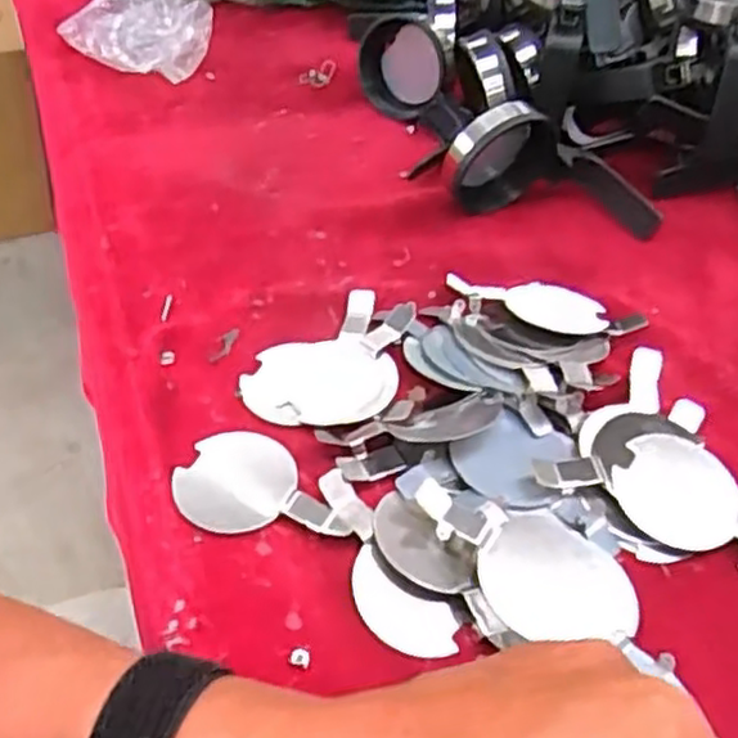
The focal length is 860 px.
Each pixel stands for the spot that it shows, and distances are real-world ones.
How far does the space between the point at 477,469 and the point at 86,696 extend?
214 mm

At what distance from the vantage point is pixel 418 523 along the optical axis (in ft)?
1.202

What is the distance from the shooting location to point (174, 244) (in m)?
0.475

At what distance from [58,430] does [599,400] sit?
0.964 m

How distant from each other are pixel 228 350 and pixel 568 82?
0.988ft

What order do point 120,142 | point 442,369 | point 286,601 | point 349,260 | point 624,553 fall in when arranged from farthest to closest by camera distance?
point 120,142 → point 349,260 → point 442,369 → point 624,553 → point 286,601

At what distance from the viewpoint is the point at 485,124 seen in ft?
1.578

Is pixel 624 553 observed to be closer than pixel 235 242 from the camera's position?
Yes

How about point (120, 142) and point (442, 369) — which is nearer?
point (442, 369)

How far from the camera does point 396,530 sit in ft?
1.190

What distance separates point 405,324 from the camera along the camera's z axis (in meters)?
0.437

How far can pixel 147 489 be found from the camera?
0.366 m

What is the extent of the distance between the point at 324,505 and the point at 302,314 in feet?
0.397

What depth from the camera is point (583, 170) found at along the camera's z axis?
547 millimetres

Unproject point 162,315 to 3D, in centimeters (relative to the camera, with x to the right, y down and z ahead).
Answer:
(-10.7, -2.8, 43.9)

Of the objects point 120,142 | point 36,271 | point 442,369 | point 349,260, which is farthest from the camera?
point 36,271

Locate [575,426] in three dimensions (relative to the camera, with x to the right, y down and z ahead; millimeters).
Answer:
(94, 26, 411)

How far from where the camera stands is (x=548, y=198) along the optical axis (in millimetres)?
542

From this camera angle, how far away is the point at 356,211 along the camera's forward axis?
0.516m

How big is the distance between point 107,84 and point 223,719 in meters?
0.486

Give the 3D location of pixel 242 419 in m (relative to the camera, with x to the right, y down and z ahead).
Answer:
(-0.060, 0.024, 0.400)

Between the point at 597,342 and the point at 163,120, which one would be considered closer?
the point at 597,342

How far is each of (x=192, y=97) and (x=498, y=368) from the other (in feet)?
1.012
